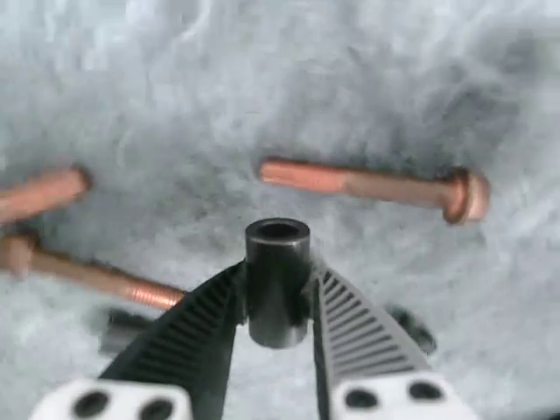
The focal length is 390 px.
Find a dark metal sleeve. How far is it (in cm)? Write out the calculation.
Position in the image: (278, 262)
Opposite edges: (278, 218), (278, 347)
Size in the image = 347 - 218 = 129 px
Actual size ≈ 4.0 cm
Distance = focal length * actual size / size in the image = 390 * 4.0 / 129 = 12.1 cm
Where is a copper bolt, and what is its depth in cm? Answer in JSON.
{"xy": [461, 194], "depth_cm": 12.8}
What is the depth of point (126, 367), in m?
0.085
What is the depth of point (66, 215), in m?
0.151
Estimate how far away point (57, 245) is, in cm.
15.9
